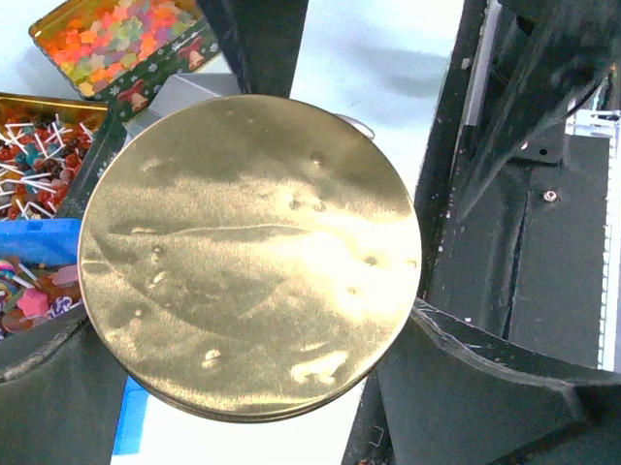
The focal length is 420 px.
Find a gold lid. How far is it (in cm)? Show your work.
Pixel: (249, 234)
Edge pixels: (131, 375), (367, 139)
Apparent size = sqrt((367 - 131)**2 + (375 - 139)**2) = 334 px
Physical size ~ 7.9 cm
Distance = focal length * physical size / apparent size = 420 * 7.9 / 334 = 9.9 cm
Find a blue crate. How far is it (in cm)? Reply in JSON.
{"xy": [41, 241], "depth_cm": 31.0}
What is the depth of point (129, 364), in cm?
8.6
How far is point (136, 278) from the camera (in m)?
0.093
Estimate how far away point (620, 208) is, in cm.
33.3
